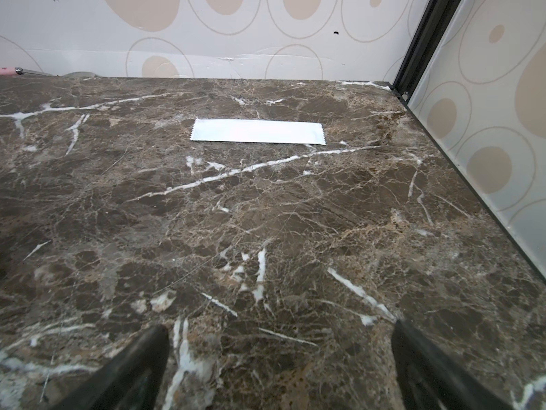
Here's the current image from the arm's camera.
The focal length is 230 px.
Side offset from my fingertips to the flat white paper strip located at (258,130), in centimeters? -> Left 2.7 centimeters
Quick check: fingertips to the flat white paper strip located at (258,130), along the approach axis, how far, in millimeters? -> About 227 millimeters
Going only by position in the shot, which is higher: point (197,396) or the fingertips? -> The fingertips
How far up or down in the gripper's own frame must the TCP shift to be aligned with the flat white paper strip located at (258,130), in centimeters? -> Up 3.7 centimeters
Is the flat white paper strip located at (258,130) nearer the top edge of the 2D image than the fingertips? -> Yes
